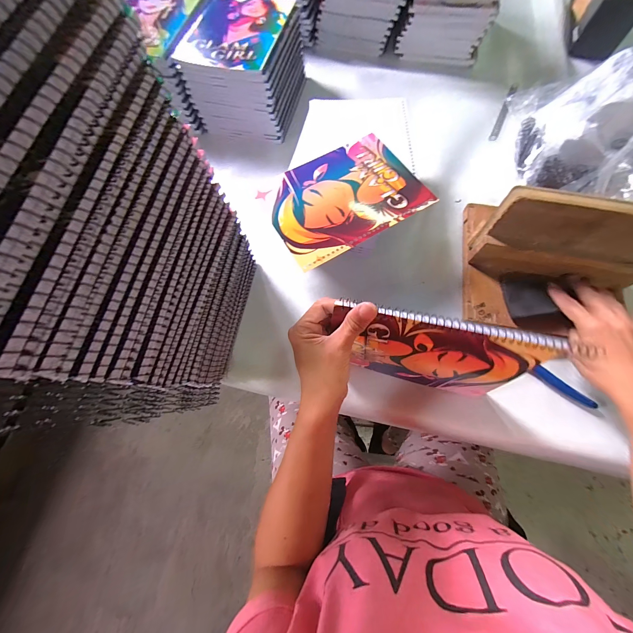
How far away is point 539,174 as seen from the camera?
414mm

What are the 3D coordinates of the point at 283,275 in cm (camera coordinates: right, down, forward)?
(-5.0, -6.2, 41.8)

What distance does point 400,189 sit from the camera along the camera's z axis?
35.2 centimetres

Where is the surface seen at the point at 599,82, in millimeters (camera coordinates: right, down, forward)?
(398, -328, 384)

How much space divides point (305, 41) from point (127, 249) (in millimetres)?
701

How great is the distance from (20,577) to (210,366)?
1315 mm

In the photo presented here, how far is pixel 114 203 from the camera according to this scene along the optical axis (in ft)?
0.502

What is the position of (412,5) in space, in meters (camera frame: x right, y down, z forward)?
(0.178, -0.575, 0.506)

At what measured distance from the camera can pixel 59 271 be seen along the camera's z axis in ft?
0.409

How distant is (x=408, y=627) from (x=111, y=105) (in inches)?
14.16

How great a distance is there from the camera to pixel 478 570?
8.70 inches

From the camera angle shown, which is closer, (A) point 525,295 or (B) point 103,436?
(A) point 525,295

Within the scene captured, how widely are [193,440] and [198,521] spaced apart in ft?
0.916

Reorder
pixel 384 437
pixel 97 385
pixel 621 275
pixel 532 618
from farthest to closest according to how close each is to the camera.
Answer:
pixel 384 437 → pixel 621 275 → pixel 532 618 → pixel 97 385

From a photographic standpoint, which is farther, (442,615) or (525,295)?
(525,295)

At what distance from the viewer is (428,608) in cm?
19.4

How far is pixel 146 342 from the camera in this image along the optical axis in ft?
0.653

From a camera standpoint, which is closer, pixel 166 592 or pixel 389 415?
pixel 389 415

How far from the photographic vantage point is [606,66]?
389 mm

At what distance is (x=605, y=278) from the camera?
364 millimetres

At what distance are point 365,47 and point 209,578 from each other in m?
1.595

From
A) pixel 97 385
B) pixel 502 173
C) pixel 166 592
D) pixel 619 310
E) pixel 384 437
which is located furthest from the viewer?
pixel 166 592

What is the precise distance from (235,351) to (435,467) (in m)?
0.387
